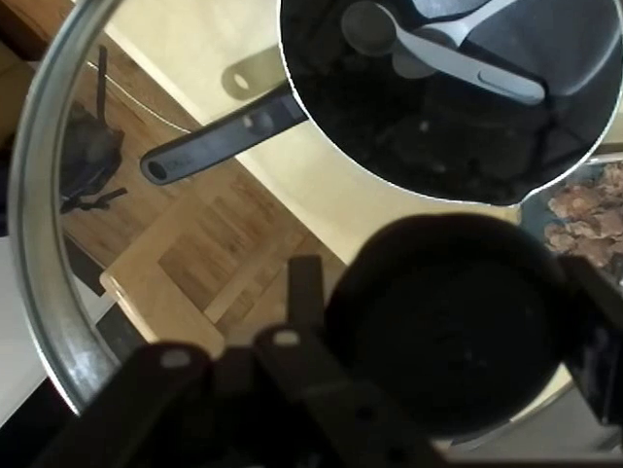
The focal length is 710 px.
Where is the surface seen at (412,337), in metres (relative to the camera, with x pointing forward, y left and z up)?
(0.147, -0.021, -0.021)

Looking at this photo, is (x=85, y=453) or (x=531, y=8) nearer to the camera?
(x=85, y=453)

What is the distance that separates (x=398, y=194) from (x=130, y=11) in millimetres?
288

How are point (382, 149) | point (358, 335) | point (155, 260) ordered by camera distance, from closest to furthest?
point (358, 335)
point (382, 149)
point (155, 260)

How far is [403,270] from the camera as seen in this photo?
0.478 feet

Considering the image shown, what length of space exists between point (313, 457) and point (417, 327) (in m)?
0.056

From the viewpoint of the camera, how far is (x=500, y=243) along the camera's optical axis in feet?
0.489

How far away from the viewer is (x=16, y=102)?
1971 mm

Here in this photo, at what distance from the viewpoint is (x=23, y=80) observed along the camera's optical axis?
201.5 centimetres

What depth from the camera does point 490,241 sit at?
0.488 ft

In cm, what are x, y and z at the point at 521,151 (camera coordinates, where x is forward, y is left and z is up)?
(47.6, -14.0, 5.5)

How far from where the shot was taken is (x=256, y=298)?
88.3 centimetres

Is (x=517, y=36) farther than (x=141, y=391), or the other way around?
(x=517, y=36)

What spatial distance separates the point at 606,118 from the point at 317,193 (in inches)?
12.28

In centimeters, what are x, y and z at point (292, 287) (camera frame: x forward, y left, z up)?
(14.5, 0.4, -1.1)

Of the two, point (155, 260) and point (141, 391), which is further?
point (155, 260)

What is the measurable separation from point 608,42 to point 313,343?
391 millimetres

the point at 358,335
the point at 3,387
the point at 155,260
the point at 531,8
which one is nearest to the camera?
the point at 358,335

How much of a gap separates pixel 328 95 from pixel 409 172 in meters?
0.077

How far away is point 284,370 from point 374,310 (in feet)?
0.121

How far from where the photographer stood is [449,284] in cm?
14.7

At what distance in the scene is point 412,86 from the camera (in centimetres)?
51.9

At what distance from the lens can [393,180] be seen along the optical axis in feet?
1.578
